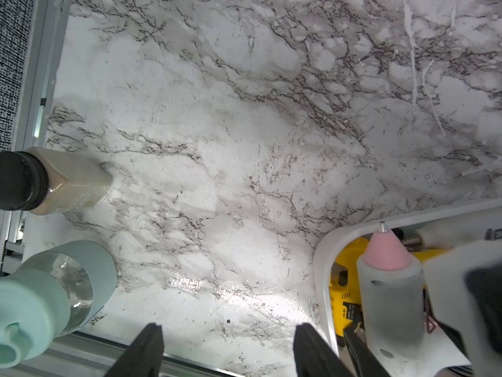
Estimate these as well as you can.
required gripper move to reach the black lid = 15.4 cm left, then 2.9 cm up, then 9.8 cm forward
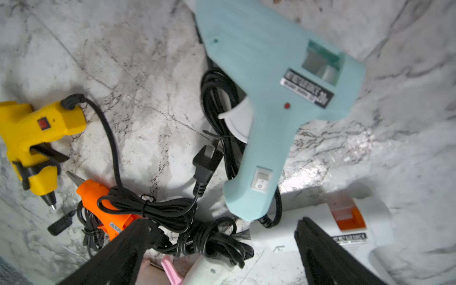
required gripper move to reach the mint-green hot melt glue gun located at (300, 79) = 4.0 cm right, then 7.6 cm up, then 2.5 cm forward
